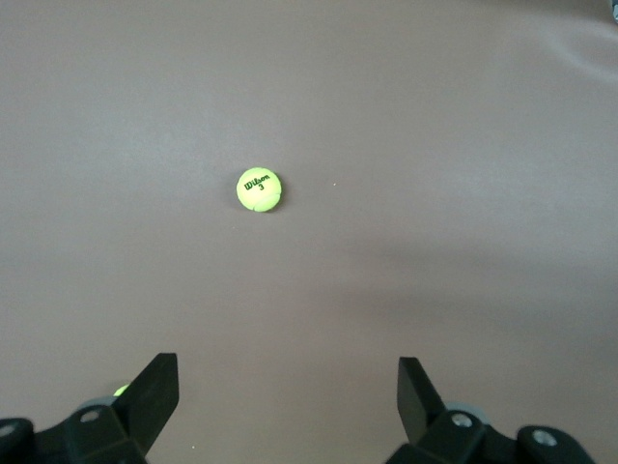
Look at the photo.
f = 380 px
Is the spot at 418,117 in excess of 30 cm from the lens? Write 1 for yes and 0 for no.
1
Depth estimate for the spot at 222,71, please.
The spot at 222,71 sits about 60.2 cm away.
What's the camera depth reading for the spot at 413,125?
Close to 62.0 cm.
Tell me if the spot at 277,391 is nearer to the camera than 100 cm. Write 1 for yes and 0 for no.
1
